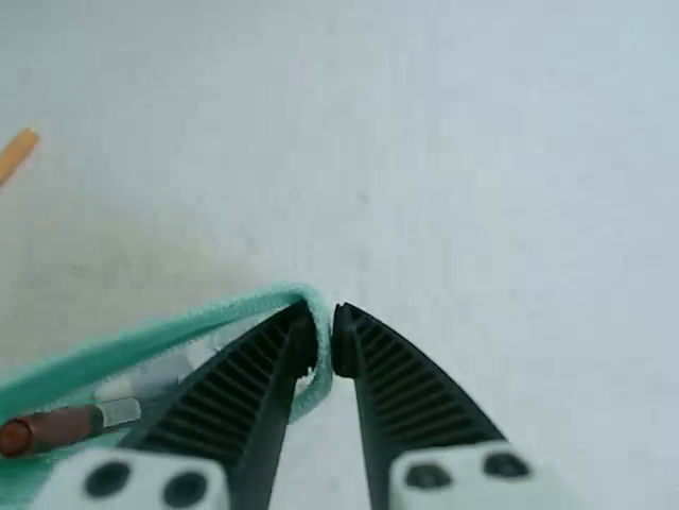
- Report the point-to-point distance between point (604, 215) and point (156, 224). (in centimetres) A rough figure will do. Digits only.
= 32
- How far is point (468, 207) located from point (161, 202) (centimetres)? A rough figure will do. Digits only.
= 22
- What is the distance between the camera and point (160, 184) (centimetres)? A rough figure will do. Digits only.
= 34
- In this picture, how far from the camera is point (161, 202) (centimetres)? A rough figure will do. Digits only.
= 34
- How much distance lies between point (308, 62) and point (479, 228), point to point (centimetres)? A rough figure will do. Digits only.
= 18
- what depth is point (468, 207) at
(in centimetres) A rough figure will do. Digits only.
= 34
- What's the distance from my viewpoint to point (604, 215) (centimetres)? A rough figure will do. Digits only.
= 34
